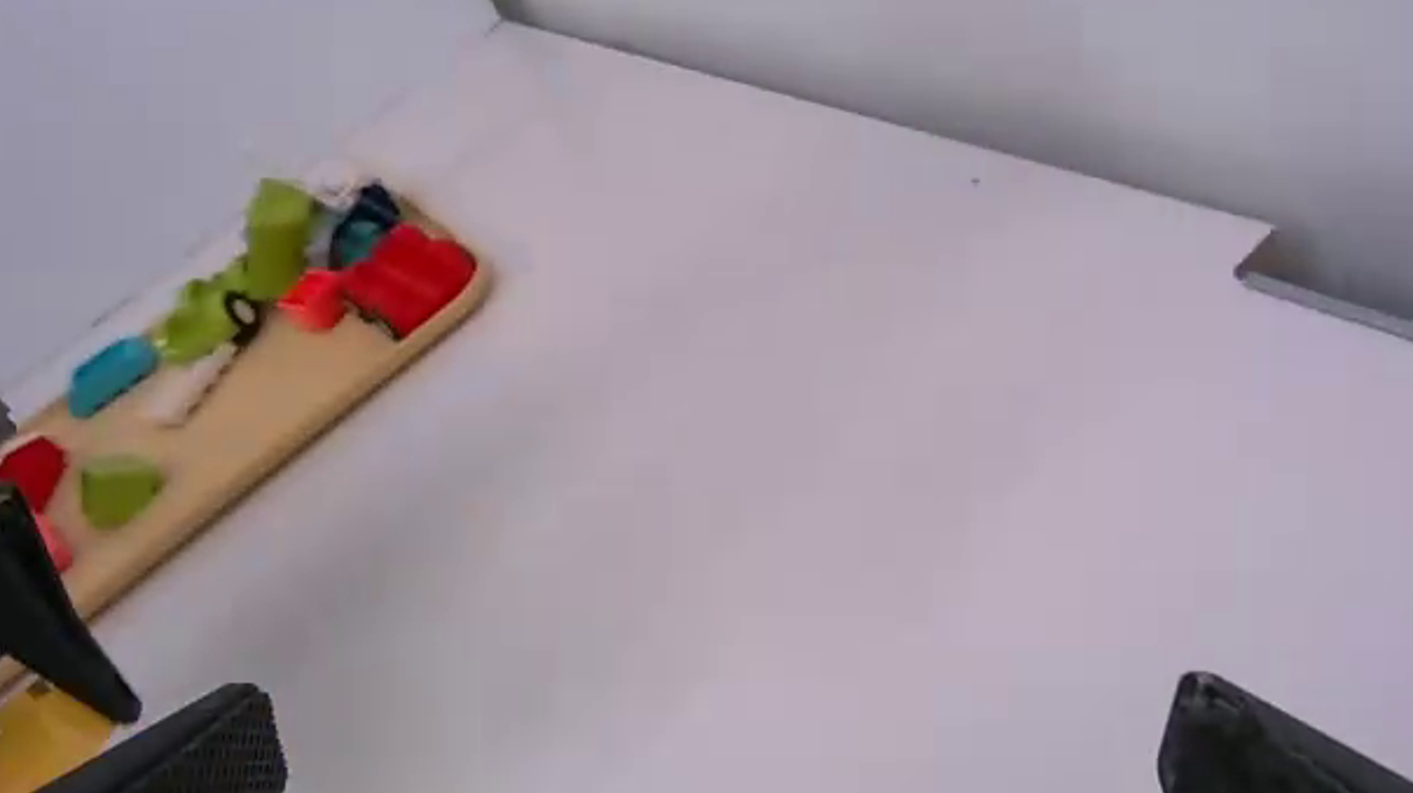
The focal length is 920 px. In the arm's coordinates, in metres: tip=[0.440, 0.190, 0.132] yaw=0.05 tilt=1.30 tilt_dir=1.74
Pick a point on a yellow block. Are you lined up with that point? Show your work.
Yellow block: at (45, 735)
Going straight down, the gripper lands: below the image
Gap right in the image ~ -0.205 m
Gap up in the image ~ 0.063 m
Image right, in the arm's axes = (cos(yaw), sin(yaw)) = (cos(0.05), sin(0.05)) = (0.999, 0.050)
Image up, in the arm's axes = (-sin(yaw), cos(yaw)) = (-0.050, 0.999)
Move = gap right * image right + gap up * image up = -0.205 * (0.999, 0.050) + 0.063 * (-0.050, 0.999) = (-0.208, 0.053) m
New position = tip + move = (0.440, 0.190) + (-0.208, 0.053) = (0.232, 0.243) m
Distance to move = sqrt((-0.208)**2 + 0.053**2) = 0.215 m
Lined up (within 0.02 m)? 0.215 >= 0.02, so no
